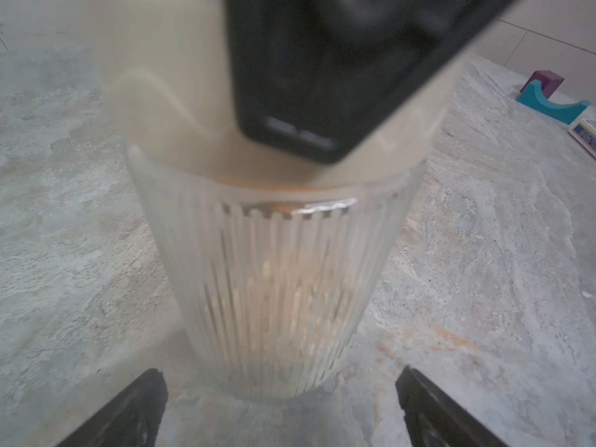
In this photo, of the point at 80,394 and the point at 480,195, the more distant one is the point at 480,195.
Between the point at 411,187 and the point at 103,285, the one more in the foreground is the point at 103,285.
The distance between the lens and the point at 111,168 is 216 millimeters.
